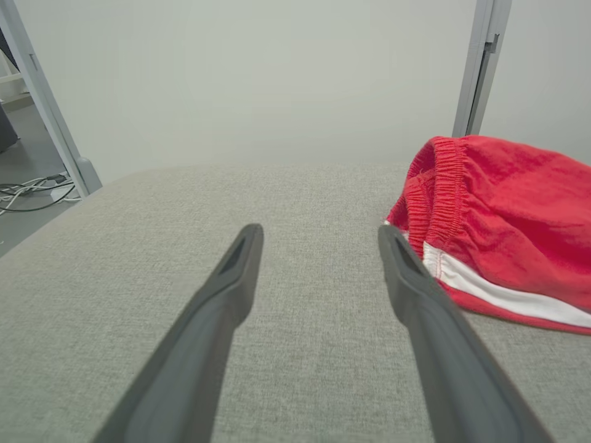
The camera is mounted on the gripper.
[request] I want to know how far point (263, 331) is from the camera.
[reply] 7.9 in.
[request] Tell me the distance between the camera and point (124, 152).
[reply] 32.9 in.
[request] Can you estimate how far point (136, 279) is from point (410, 46)?
[reply] 24.0 in.
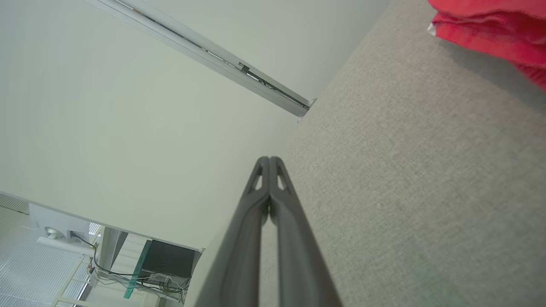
[request] I want to know how far point (262, 16) is from the camera.
[reply] 21.7 in.
[request] Tell me the distance between the camera and point (409, 231).
[reply] 5.7 in.
[request] Can you estimate how far point (372, 259) is from point (262, 16)?
[reply] 23.7 in.
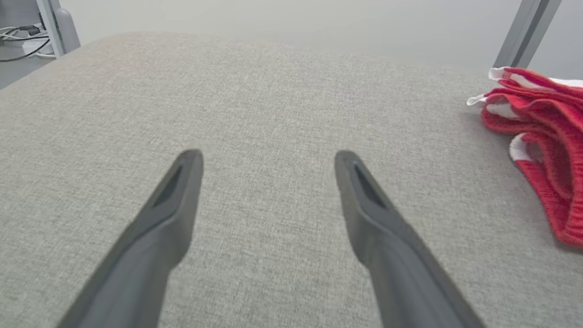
[request] I want to know how far point (14, 157) is from the camera.
[reply] 9.2 in.
[request] Tell me the distance between the camera and point (450, 131).
[reply] 10.5 in.
[request] Can you estimate how far point (142, 301) is from point (166, 263)?
[reply] 0.5 in.
